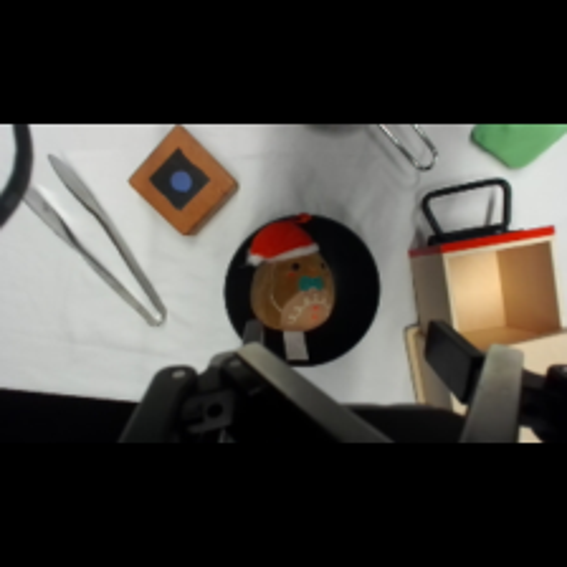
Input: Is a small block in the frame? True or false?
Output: True.
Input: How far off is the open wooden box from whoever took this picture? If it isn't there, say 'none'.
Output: 40.5cm.
